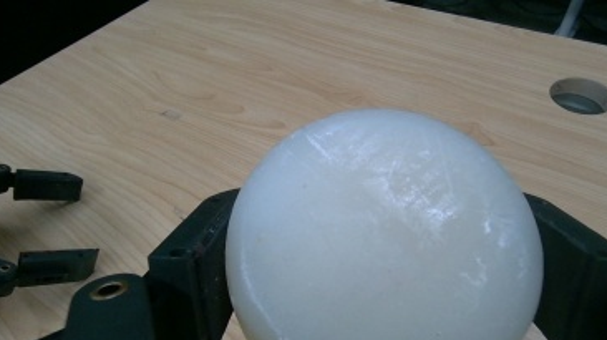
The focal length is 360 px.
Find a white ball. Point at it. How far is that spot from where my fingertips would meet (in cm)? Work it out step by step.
Where the fingertips would meet: pixel (369, 219), depth ≈ 11.2 cm
White ball: pixel (383, 246), depth ≈ 6.9 cm
Ahead = object depth − fingertip depth = 6.9 − 11.2 = -4.3 cm
Right of the fingertips ≈ -0.1 cm
Down from the fingertips ≈ 0.2 cm
Distance = √(ahead² + right² + down²) = √((-4.3)² + (-0.1)² + 0.2²) = 4.3 cm
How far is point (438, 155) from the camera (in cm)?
7.7
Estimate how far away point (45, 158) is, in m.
0.326
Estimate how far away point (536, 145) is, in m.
0.279
